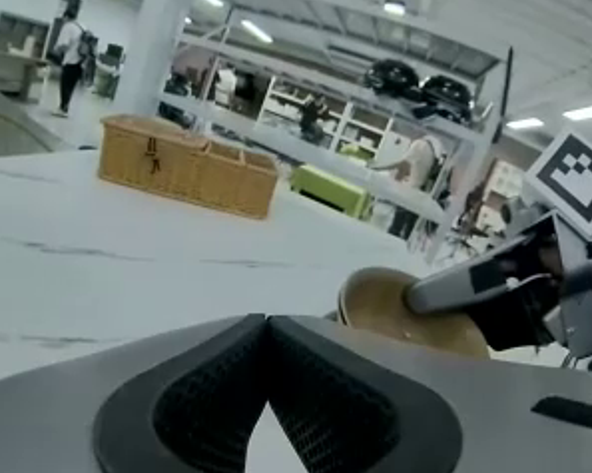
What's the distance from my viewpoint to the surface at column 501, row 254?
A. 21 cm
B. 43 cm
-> A
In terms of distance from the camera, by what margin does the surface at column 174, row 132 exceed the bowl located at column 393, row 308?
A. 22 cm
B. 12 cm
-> A
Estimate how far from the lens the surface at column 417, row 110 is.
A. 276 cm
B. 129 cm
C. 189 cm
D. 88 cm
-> B
